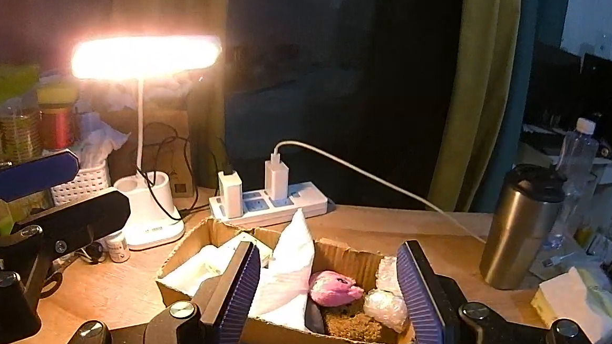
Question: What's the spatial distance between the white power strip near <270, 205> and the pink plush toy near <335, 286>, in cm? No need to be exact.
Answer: 23

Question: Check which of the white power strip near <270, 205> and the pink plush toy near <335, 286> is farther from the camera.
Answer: white power strip

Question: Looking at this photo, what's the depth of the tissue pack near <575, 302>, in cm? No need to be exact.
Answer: 28

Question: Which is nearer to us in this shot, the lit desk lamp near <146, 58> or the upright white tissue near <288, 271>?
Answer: lit desk lamp

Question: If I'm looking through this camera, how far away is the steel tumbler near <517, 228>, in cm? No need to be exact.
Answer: 35

